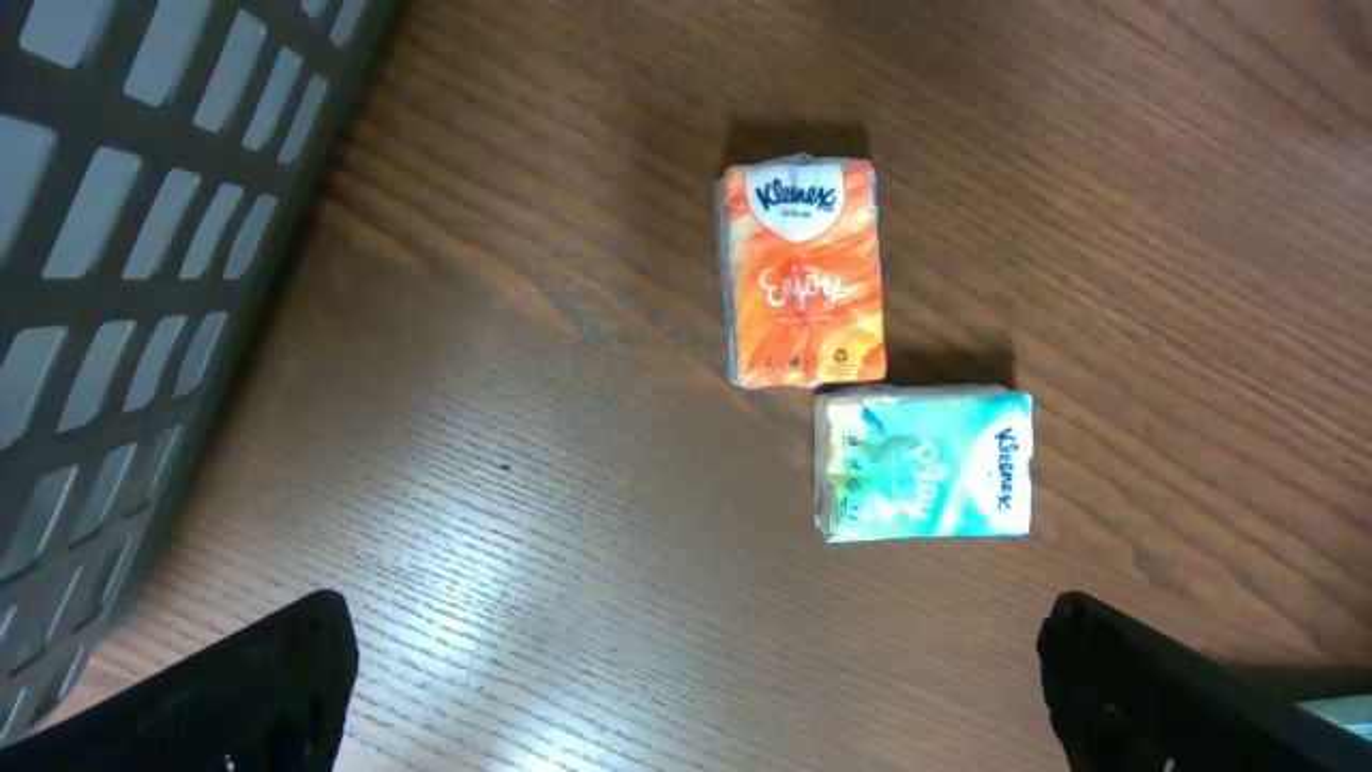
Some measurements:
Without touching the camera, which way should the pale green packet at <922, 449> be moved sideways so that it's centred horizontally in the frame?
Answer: left
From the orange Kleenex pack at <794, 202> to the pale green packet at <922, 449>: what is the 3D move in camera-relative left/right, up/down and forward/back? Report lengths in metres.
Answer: 0.045 to the right, 0.082 down, 0.007 forward
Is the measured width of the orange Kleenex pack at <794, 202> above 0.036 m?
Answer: Yes
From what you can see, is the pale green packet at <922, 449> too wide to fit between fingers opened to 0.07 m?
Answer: No
